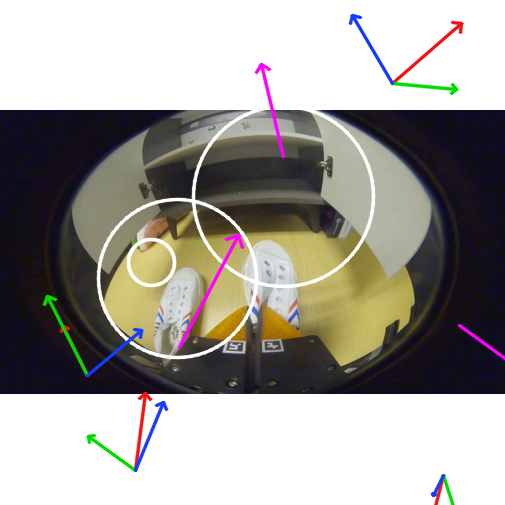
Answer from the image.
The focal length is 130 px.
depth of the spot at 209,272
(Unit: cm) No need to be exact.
Roughly 30 cm
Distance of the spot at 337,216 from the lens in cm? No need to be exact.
Roughly 29 cm
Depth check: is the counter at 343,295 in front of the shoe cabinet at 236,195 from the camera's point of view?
Yes
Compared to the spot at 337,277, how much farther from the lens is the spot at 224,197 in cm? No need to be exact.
Roughly 7 cm
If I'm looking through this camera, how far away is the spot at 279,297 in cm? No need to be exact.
Roughly 15 cm
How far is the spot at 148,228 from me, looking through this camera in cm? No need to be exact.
Roughly 37 cm
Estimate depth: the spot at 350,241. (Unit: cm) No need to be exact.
Roughly 33 cm
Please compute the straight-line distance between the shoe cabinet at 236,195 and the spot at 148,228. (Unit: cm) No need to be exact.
Roughly 38 cm
